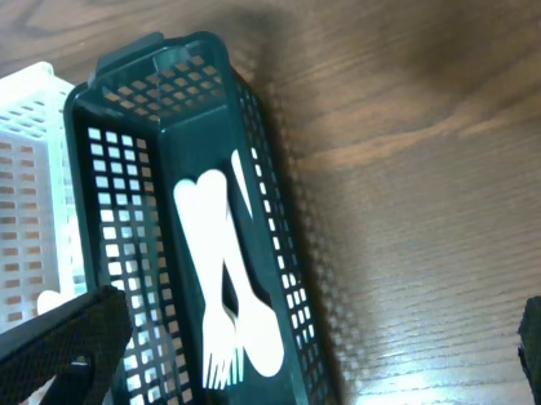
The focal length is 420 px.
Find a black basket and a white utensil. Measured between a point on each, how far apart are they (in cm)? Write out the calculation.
Black basket: at (163, 110), depth ~ 32.9 cm
White utensil: at (200, 200), depth ~ 32.5 cm
Gap across the image ~ 7.7 cm
Depth gap = 32.9 - 32.5 = 0.4 cm
Straight-line distance = sqrt(gap across the image**2 + depth gap**2) = sqrt(7.7**2 + 0.4**2) = 7.7 cm
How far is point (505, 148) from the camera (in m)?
0.281
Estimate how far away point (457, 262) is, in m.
0.281
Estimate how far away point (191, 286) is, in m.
0.324
